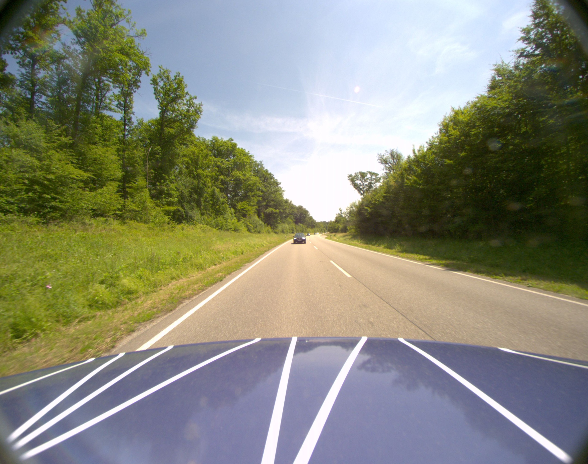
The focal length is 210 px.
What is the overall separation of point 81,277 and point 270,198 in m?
68.7

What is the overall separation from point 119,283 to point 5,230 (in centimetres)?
497

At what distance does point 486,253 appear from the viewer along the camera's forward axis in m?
10.6

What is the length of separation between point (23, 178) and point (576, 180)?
950 inches

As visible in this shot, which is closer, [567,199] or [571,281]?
[571,281]

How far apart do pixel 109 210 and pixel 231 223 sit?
21.0 m

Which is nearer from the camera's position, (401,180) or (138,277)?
(138,277)

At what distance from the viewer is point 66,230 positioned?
9205 mm

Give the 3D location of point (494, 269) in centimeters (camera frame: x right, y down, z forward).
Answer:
(831, 149, 862)

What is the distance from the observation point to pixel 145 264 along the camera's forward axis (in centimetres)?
878

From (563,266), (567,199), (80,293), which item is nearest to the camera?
(80,293)

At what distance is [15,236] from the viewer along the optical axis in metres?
7.33

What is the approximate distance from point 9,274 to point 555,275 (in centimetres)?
1592

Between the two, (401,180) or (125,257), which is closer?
(125,257)

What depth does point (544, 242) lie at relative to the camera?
34.2 ft

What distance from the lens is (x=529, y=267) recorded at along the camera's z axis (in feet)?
26.0

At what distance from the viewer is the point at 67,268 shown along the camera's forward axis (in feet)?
21.0

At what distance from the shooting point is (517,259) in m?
8.88

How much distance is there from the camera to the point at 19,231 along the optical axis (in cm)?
752

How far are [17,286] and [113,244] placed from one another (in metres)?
5.51

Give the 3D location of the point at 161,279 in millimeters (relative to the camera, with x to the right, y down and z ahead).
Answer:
(-4688, 1589, 7265)

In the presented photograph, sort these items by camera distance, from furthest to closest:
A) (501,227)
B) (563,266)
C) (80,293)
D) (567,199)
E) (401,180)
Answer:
(401,180), (501,227), (567,199), (563,266), (80,293)

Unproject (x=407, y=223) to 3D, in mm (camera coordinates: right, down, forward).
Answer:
(13984, -1330, 25666)
